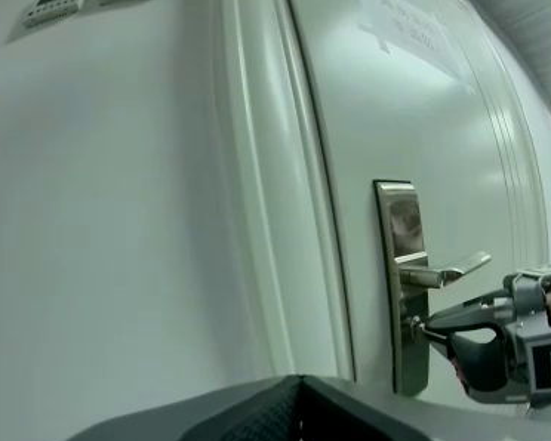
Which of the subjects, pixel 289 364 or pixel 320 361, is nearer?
pixel 289 364

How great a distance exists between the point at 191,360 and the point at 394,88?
443 mm

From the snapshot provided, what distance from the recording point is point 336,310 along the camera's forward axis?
0.223 metres

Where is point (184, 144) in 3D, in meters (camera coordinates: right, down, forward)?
(-0.085, -0.073, 0.208)

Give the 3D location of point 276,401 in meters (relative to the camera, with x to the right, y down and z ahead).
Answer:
(-0.001, 0.070, 0.070)

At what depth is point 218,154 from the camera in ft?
0.704

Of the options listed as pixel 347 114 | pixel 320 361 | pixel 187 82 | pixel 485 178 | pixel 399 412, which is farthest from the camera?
pixel 485 178

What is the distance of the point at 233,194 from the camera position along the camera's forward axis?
20.4 cm

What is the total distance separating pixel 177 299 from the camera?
7.16 inches

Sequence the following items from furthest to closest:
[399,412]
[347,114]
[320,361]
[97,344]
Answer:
[347,114], [320,361], [97,344], [399,412]

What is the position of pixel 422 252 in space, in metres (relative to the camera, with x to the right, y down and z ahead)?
(0.195, 0.035, 0.259)

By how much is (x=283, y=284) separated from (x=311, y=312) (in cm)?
4.4

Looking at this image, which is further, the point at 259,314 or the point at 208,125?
the point at 208,125

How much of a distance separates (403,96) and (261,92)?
23.7 cm

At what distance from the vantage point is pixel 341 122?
263 millimetres

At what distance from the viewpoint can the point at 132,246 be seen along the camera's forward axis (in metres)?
0.180

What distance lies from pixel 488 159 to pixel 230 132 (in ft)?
1.812

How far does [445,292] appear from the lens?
0.916 feet

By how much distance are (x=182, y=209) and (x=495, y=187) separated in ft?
2.016

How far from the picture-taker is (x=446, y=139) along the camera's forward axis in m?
0.334

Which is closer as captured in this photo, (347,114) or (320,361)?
(320,361)

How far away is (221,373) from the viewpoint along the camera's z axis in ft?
0.584

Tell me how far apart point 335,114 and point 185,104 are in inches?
6.47
